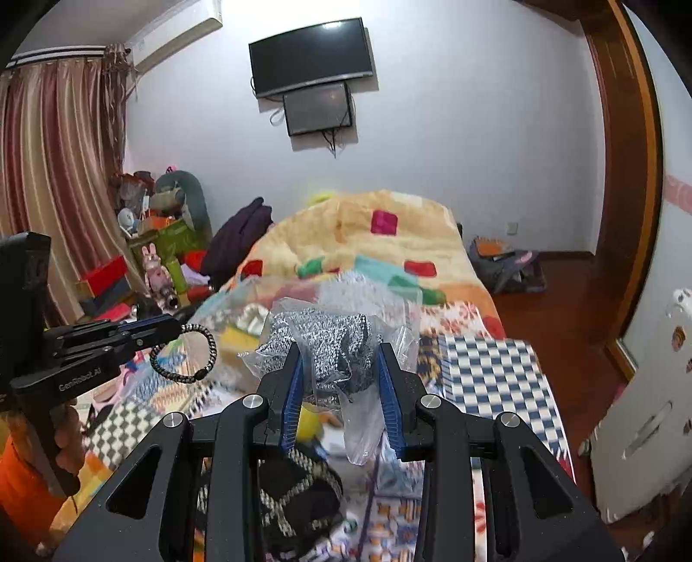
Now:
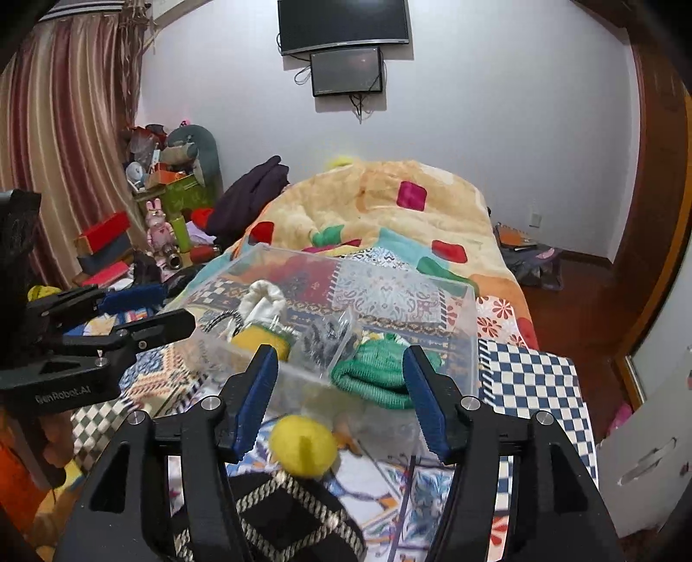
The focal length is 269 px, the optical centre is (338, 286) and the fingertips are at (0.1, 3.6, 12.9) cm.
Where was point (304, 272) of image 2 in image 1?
[290, 298]
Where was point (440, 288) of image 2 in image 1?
[405, 298]
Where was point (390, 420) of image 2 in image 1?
[363, 402]
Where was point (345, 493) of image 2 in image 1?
[327, 455]
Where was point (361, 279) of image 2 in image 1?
[337, 298]
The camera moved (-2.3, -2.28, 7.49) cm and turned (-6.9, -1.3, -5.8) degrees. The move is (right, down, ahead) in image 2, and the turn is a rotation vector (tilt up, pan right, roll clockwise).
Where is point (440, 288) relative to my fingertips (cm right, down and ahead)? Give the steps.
Match in image 1: (405, 298)
Lens distortion: too large to triangulate
Estimated depth ≈ 27.1 cm
Right of the camera ≈ 10.9 cm
Down from the camera ≈ 0.2 cm
From the fingertips = (right, down, depth) - fingertips = (10.9, 0.2, 27.1) - (0.1, 3.6, 12.9) = (10.8, -3.4, 14.2) cm
Between the fingers? no
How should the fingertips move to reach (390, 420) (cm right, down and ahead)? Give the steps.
Match in image 1: (363, 402)
Lens distortion: too large to triangulate
Estimated depth ≈ 15.3 cm
Right of the camera ≈ 3.3 cm
Down from the camera ≈ 8.5 cm
From the fingertips = (right, down, depth) - fingertips = (3.3, 8.5, 15.3) - (0.1, 3.6, 12.9) = (3.2, 4.9, 2.4) cm
Between the fingers? no
